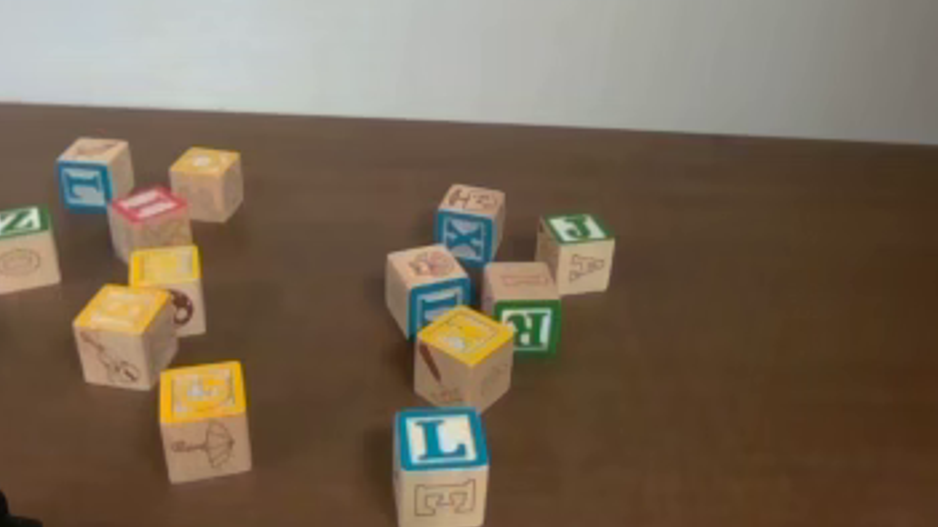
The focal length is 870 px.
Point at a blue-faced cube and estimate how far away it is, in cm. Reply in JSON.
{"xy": [428, 287], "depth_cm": 40.0}
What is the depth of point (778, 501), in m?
0.329
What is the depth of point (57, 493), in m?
0.324
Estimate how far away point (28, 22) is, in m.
0.613
